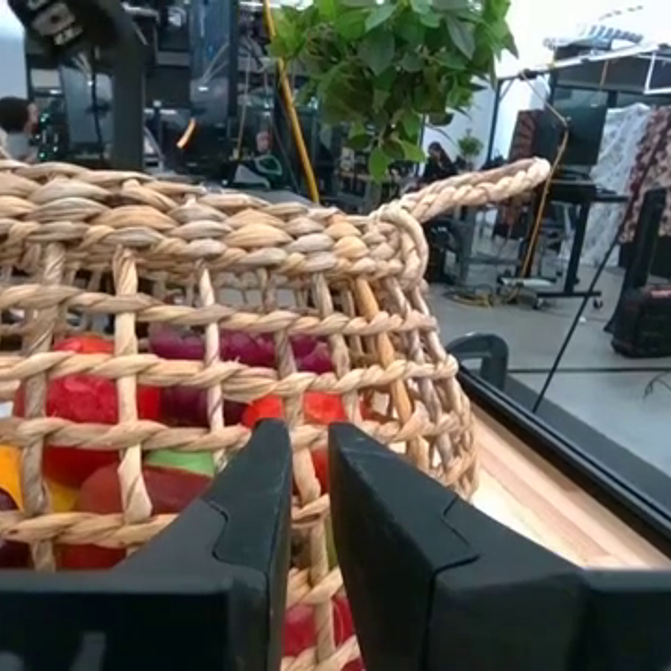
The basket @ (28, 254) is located four inches from the end effector's fingertips.
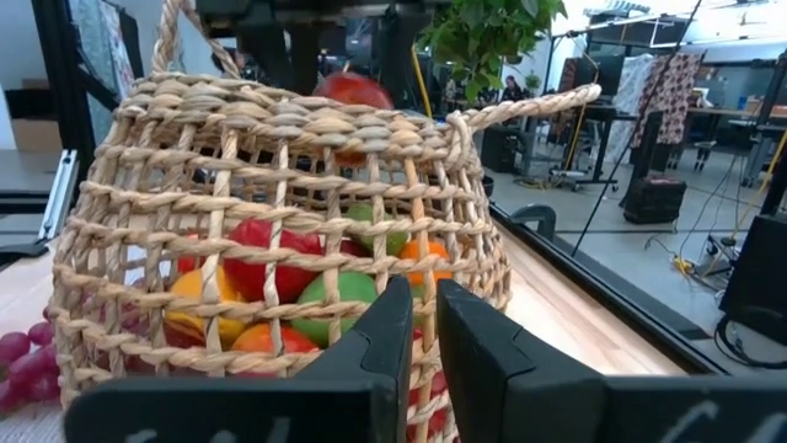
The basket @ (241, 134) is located five inches from the end effector's fingertips.
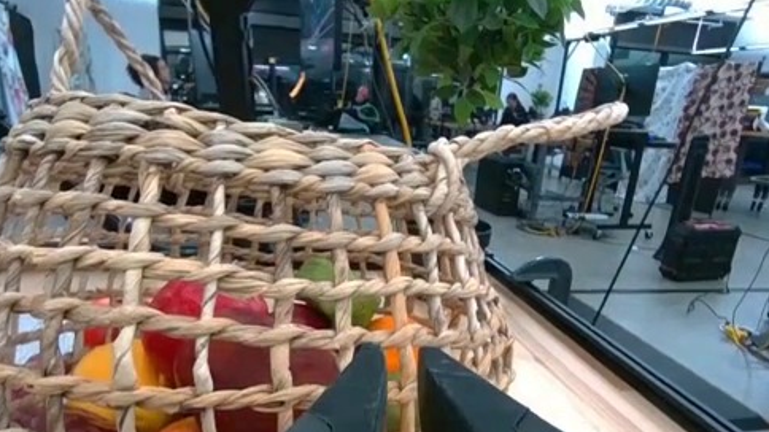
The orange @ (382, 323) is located four inches from the end effector's fingertips.
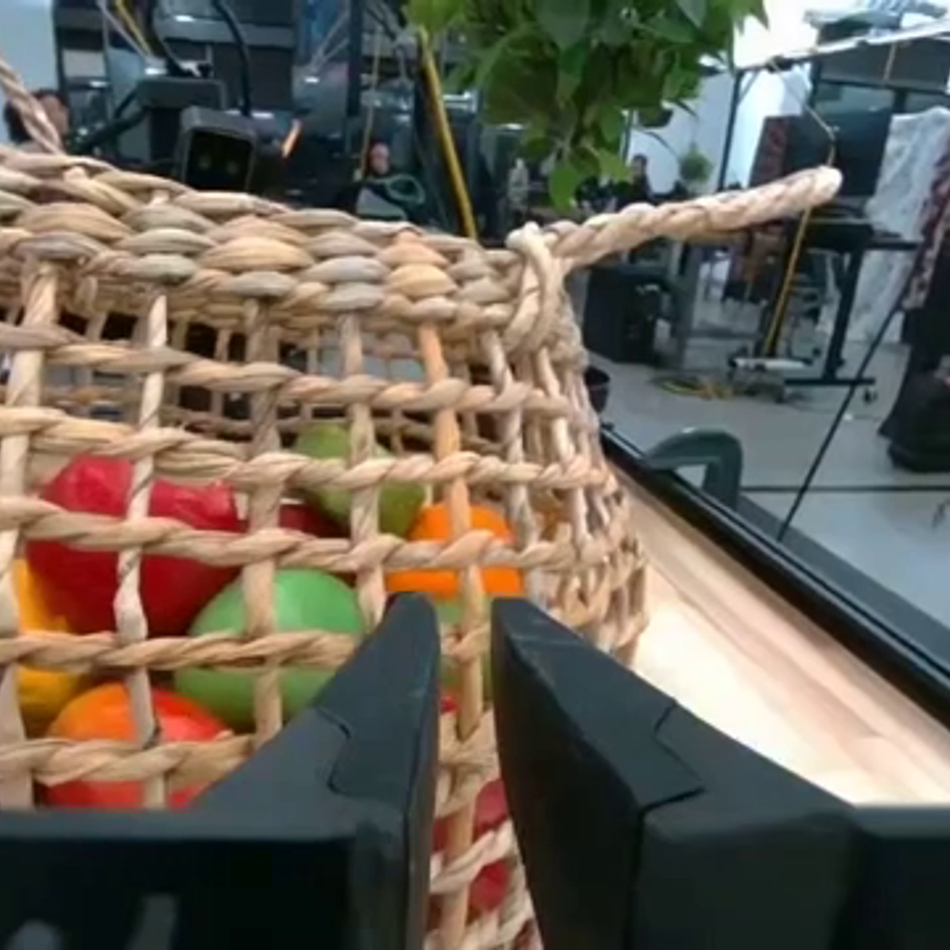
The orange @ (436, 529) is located four inches from the end effector's fingertips.
